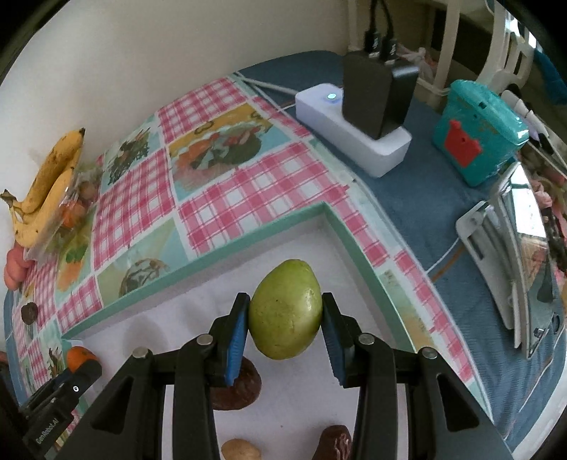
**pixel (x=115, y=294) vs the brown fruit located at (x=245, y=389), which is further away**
pixel (x=115, y=294)

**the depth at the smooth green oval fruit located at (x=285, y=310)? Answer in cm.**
9.7 cm

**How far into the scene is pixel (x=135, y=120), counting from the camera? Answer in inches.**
10.3 in

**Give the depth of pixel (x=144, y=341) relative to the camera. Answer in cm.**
13.7 cm

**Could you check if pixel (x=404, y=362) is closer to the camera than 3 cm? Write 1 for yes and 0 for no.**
0

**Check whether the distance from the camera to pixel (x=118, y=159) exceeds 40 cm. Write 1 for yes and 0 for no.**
0

